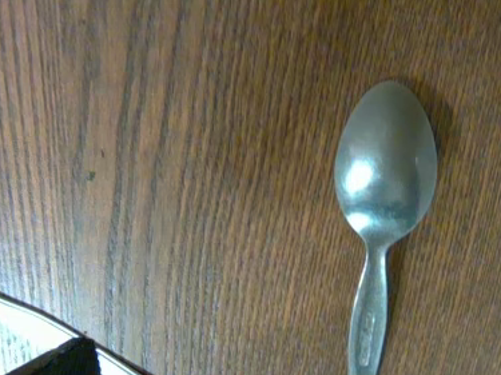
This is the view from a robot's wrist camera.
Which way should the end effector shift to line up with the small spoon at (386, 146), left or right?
That's right.

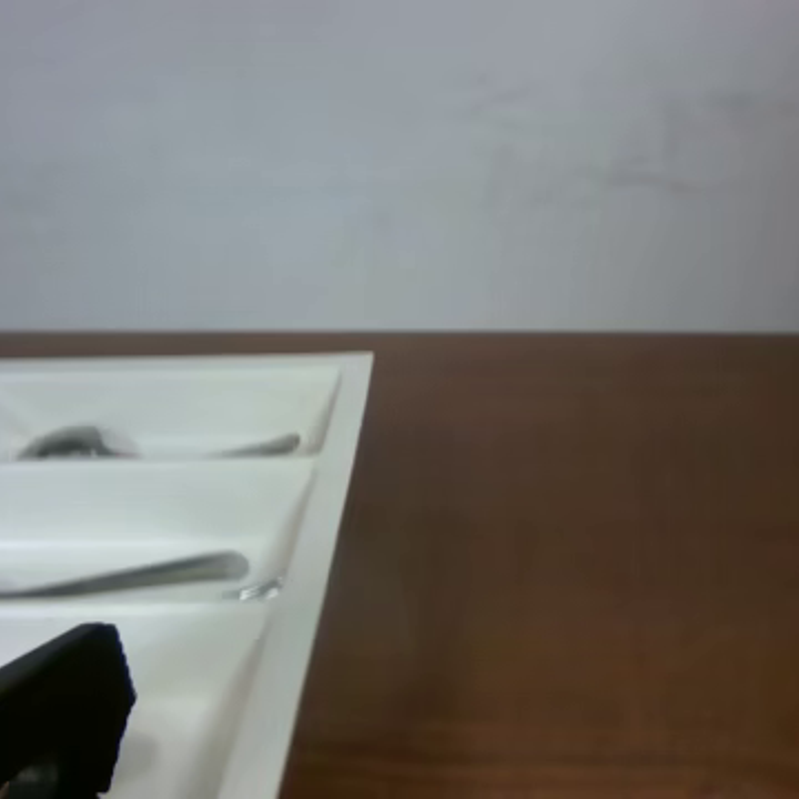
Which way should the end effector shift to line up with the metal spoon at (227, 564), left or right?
That's left.

